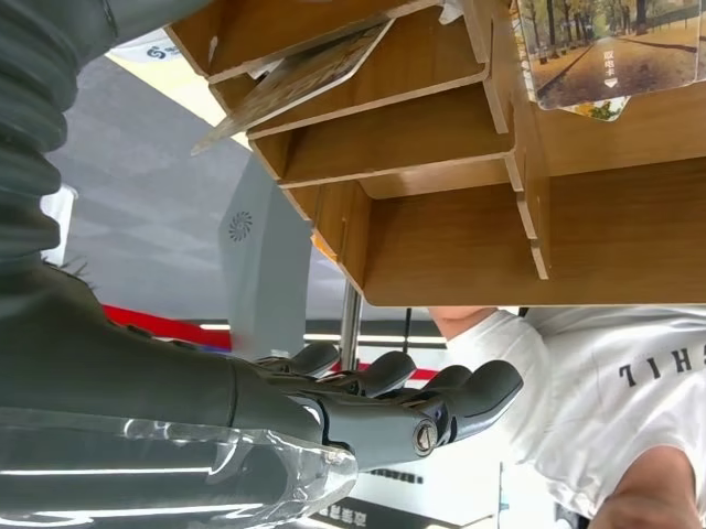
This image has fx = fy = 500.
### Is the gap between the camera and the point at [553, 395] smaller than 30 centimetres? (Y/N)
N

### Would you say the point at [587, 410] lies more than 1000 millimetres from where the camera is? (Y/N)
N

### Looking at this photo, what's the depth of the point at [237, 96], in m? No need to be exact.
0.18 metres

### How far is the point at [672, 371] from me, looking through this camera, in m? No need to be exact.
0.70 metres

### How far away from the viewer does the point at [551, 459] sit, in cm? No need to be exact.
73 centimetres

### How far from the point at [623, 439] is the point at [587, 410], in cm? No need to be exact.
6 centimetres

